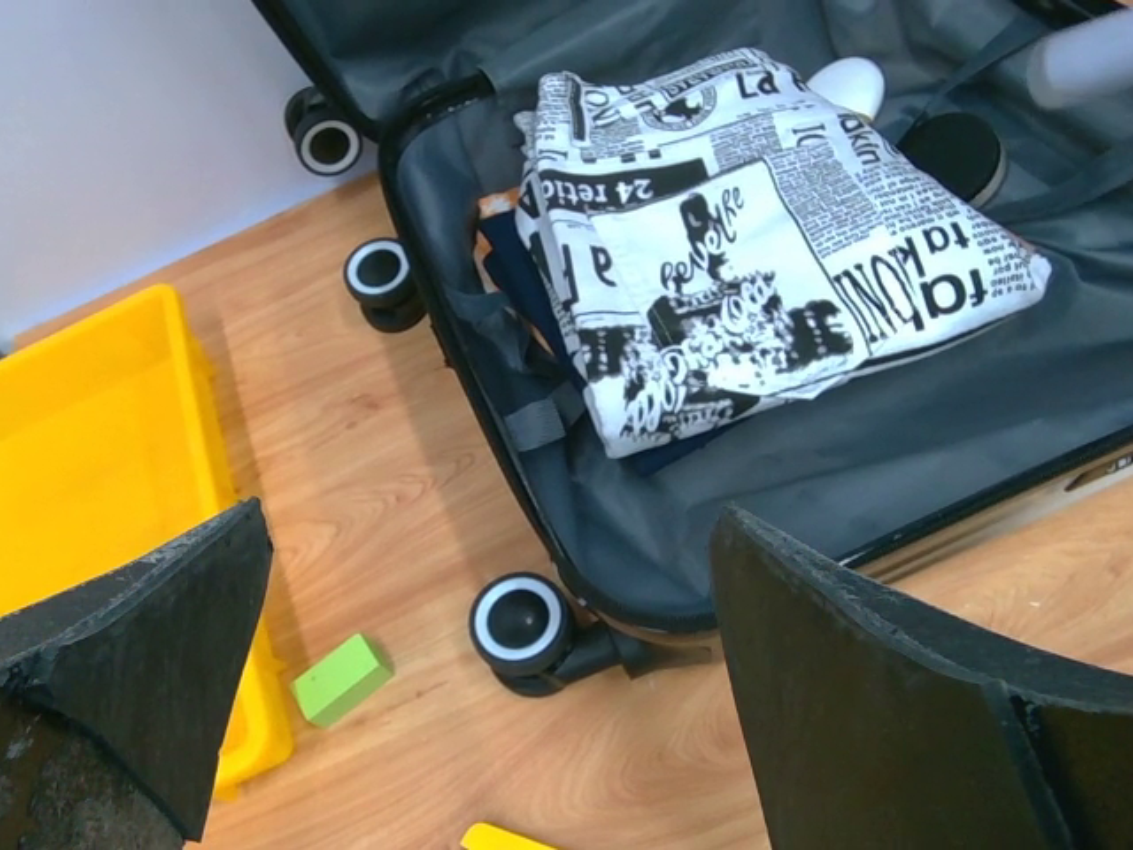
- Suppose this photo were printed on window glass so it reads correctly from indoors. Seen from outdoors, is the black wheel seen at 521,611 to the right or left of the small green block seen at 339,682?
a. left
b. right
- a
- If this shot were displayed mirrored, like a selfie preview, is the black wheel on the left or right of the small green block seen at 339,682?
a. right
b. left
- b
